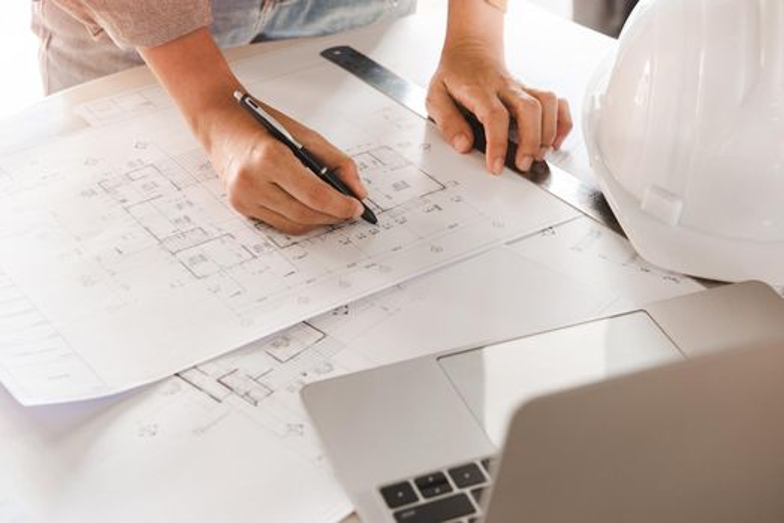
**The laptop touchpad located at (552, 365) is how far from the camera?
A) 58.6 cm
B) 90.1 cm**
B

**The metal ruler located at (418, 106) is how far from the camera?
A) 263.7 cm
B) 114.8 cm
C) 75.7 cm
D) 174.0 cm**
B

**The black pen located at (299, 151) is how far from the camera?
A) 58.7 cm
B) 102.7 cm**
B

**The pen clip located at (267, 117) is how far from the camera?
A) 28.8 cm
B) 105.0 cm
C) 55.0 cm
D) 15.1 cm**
B

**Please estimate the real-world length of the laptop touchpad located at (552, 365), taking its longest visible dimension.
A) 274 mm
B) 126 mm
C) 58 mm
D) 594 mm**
B

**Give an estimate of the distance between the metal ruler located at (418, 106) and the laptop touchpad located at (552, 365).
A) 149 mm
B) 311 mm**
B

